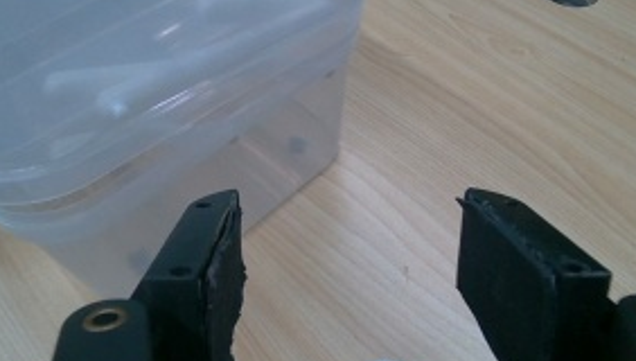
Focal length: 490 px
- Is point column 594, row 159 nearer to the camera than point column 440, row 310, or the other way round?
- That would be point column 440, row 310.
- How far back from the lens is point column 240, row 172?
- About 24.1 centimetres.
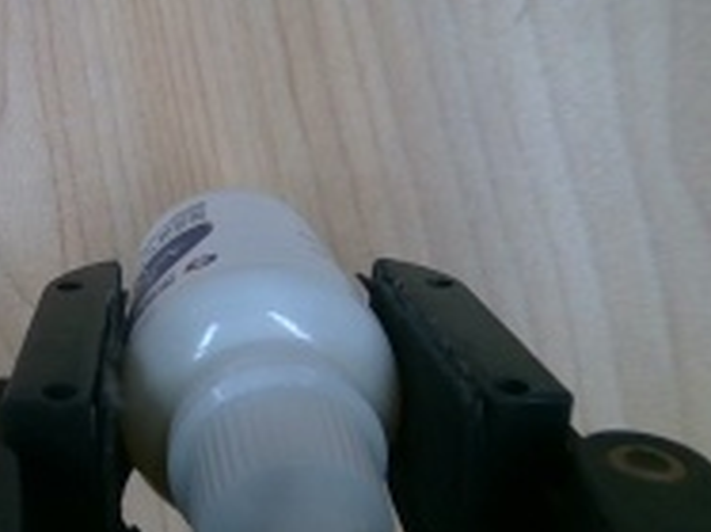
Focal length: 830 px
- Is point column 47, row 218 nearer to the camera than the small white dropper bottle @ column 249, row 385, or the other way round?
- That would be the small white dropper bottle @ column 249, row 385.
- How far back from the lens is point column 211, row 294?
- About 8.0 centimetres.
